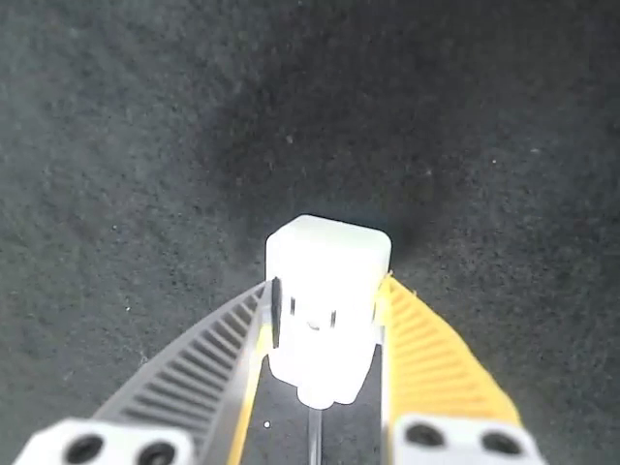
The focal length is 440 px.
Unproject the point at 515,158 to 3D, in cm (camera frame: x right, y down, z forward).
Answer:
(5.1, -1.6, 10.5)

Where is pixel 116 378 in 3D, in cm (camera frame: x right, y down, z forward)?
(-5.7, 4.7, 13.8)

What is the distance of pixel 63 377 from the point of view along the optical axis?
138 mm

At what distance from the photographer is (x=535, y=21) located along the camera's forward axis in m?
0.092

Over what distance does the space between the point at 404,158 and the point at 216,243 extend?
0.053m

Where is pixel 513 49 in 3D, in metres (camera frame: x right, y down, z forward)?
(0.046, -0.038, 0.095)

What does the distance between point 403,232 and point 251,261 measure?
0.134ft

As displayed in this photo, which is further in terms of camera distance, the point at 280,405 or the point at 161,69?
the point at 280,405

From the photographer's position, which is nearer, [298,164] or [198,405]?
[198,405]

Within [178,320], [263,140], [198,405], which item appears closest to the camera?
[198,405]

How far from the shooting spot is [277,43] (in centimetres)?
9.6

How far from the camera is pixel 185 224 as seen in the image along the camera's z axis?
115 millimetres

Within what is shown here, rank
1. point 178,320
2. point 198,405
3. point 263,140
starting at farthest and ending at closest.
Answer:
point 178,320
point 263,140
point 198,405

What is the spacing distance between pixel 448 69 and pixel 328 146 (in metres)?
0.031

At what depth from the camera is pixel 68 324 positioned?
0.130 meters

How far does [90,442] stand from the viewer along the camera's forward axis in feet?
0.234

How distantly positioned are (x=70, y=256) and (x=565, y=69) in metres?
0.129

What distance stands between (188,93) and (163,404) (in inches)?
2.61

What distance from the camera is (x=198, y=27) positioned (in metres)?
0.095

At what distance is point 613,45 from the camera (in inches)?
3.67

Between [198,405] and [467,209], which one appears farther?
[467,209]

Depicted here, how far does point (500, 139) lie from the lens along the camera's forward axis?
103 millimetres

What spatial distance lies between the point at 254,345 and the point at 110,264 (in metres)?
0.048
